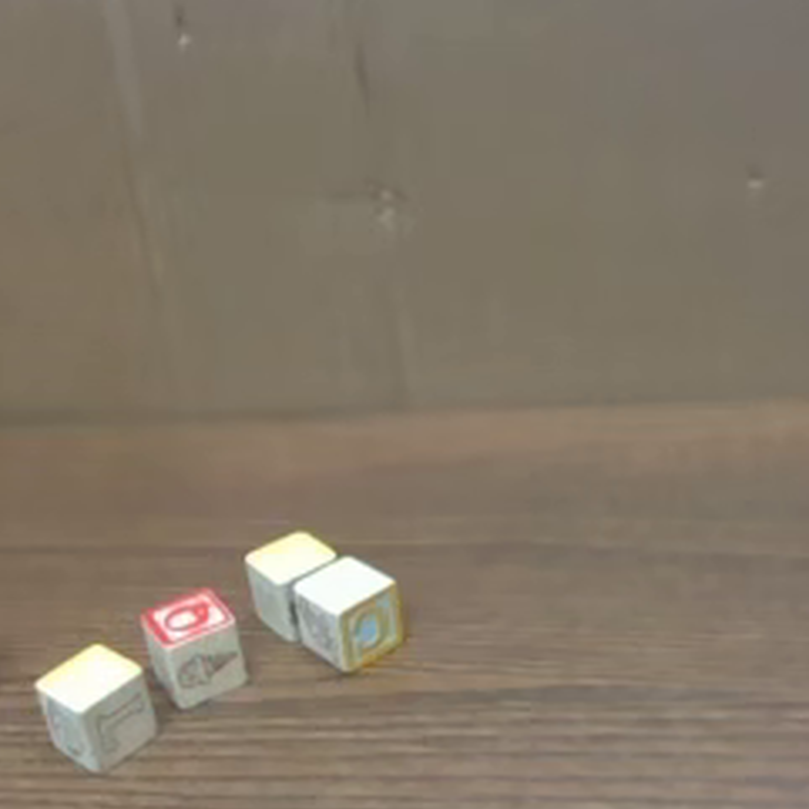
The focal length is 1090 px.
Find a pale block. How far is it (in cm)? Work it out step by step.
Position in the image: (95, 699)
Endpoints: (70, 663), (130, 753)
Size in pixels = sqrt((130 - 70)^2 + (753 - 663)^2) = 108 px
Actual size ≈ 3.9 cm
Distance from the camera = focal length * actual size / size in pixels = 1090 * 3.9 / 108 = 39.4 cm
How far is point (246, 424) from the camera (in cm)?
67.1
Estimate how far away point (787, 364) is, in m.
0.580
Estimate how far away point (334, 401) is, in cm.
66.9
